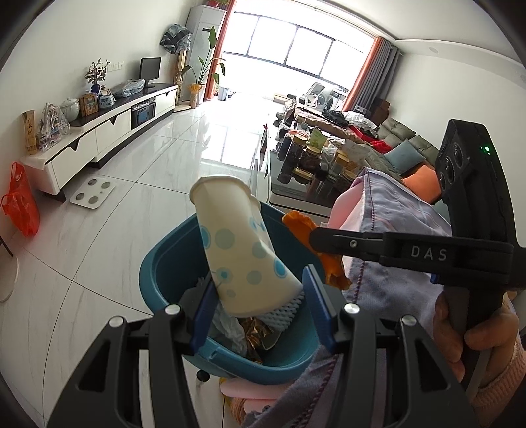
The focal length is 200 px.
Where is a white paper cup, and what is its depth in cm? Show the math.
Position in the image: (237, 244)
Edge pixels: (207, 259), (267, 232)
Apparent size = √((267 - 207)² + (259 - 232)²) = 66 px
Physical size ≈ 3.7 cm
Depth = focal length × physical size / apparent size = 200 × 3.7 / 66 = 11.2 cm
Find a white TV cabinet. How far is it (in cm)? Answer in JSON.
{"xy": [99, 138], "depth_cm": 102.4}
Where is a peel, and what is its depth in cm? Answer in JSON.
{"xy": [302, 227], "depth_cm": 16.4}
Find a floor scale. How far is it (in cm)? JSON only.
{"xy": [93, 194], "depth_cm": 95.8}
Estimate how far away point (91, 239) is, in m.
0.770
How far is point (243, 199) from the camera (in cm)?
11.1
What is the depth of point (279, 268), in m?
0.109
